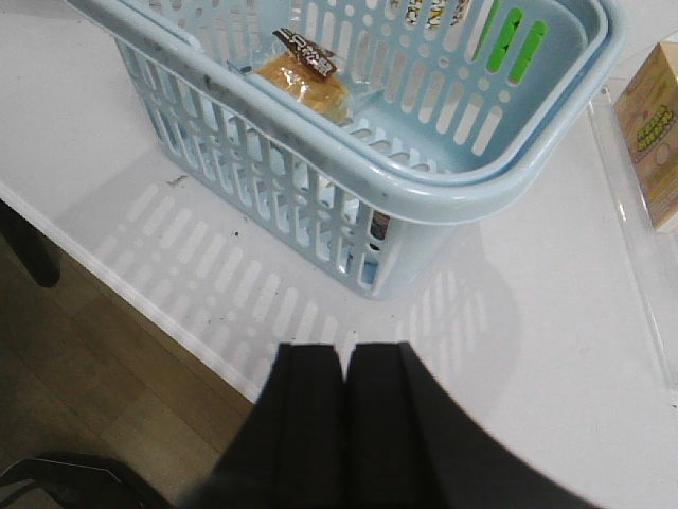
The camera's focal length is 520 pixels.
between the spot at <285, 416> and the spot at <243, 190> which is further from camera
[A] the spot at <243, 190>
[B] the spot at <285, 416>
[A] the spot at <243, 190>
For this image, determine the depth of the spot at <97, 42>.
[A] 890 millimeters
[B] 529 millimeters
[B] 529 millimeters
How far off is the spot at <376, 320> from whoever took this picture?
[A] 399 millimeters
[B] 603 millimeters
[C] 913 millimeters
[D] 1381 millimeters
[A] 399 millimeters
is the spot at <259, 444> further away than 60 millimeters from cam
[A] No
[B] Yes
[B] Yes
